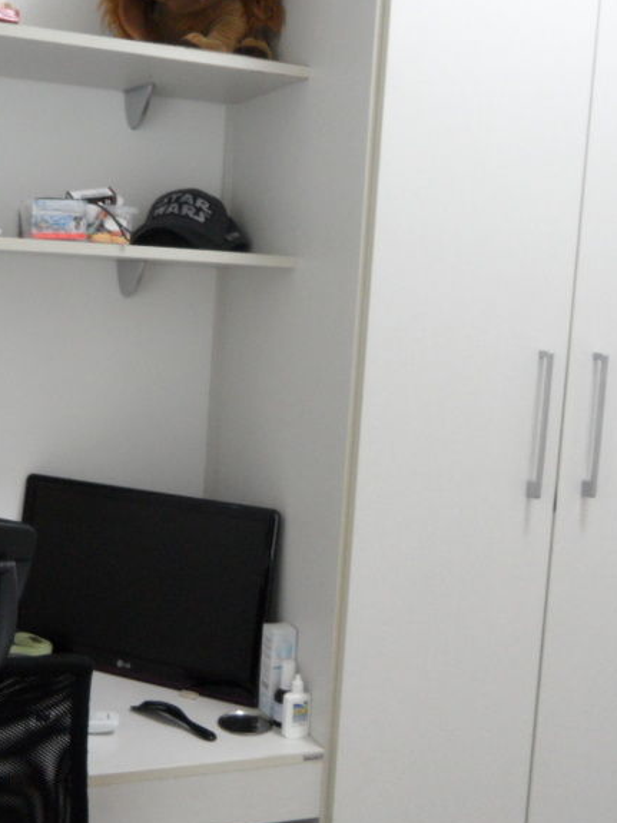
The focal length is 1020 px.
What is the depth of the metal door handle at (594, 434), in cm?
154.2
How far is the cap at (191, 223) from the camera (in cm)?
170.5
